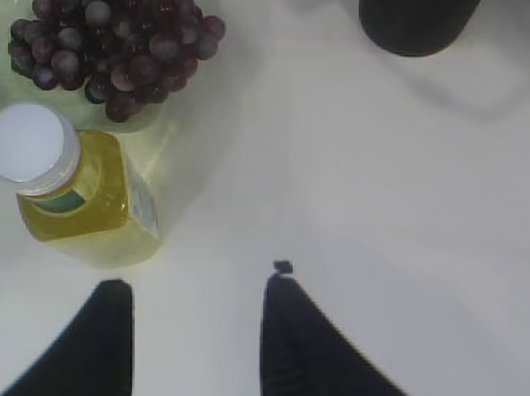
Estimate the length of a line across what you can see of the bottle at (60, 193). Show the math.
Actual size ≈ 6.4 cm
Edges: (23, 217), (123, 153)
Size in the image = sqrt((123 - 23)^2 + (217 - 153)^2) = 119 px
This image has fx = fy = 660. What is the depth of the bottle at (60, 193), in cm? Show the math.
Depth = focal length * actual size / size in the image = 660 * 6.4 / 119 = 35.5 cm
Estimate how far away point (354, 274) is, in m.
0.46
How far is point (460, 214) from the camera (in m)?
0.46
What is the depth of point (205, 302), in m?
0.46
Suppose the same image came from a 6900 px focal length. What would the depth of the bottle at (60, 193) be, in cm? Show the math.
Depth = focal length * actual size / size in the image = 6900 * 6.4 / 119 = 371.1 cm
